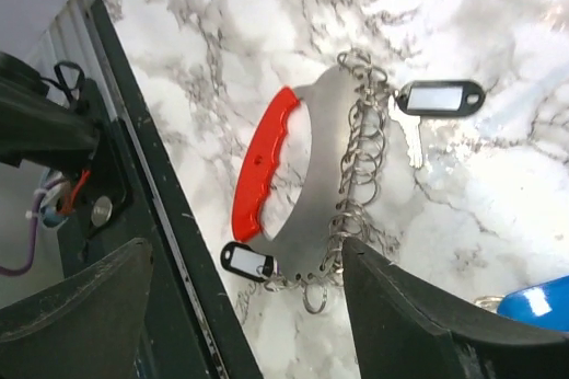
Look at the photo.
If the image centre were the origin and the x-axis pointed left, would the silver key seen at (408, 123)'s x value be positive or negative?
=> negative
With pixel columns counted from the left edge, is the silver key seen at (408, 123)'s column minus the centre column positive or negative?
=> positive
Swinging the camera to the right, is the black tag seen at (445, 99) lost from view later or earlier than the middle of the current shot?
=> later
